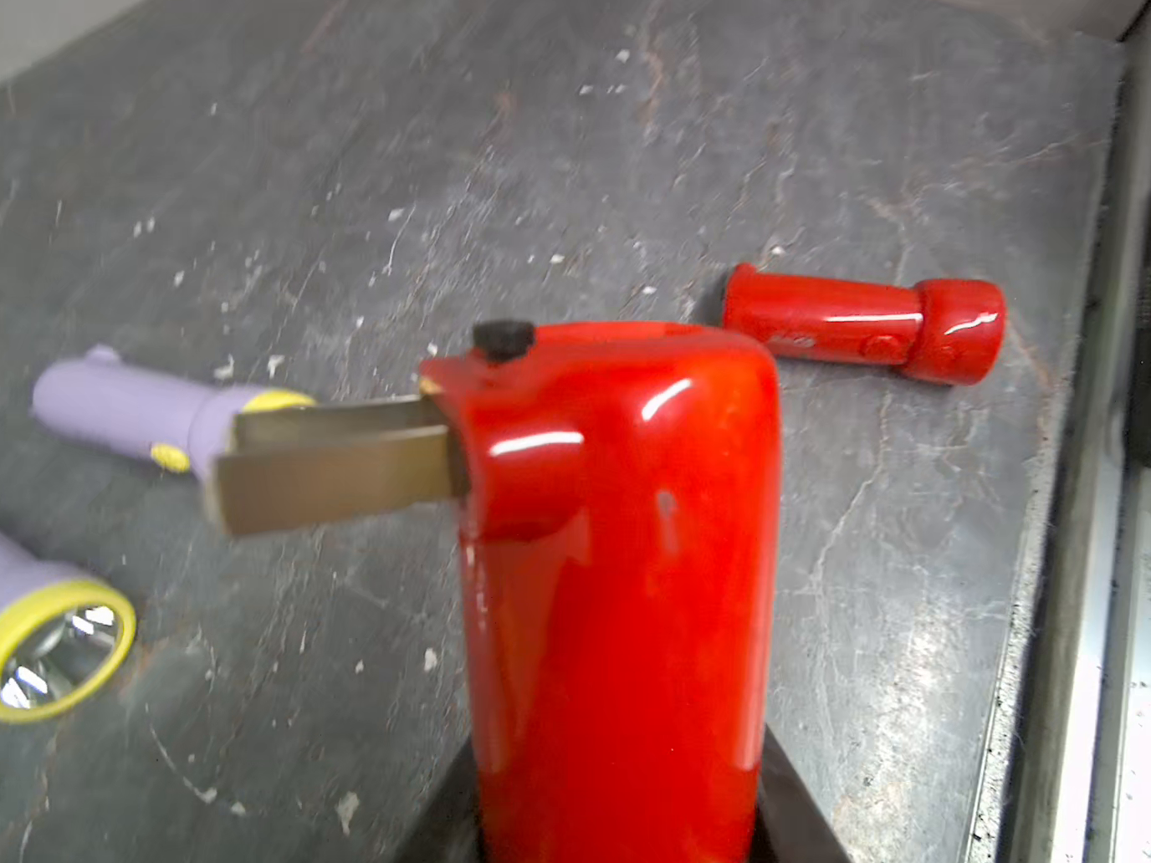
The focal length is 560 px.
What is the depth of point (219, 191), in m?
0.35
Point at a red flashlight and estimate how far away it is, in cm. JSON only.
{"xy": [929, 329], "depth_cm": 25.4}
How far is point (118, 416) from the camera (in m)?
0.23
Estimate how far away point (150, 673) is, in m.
0.22
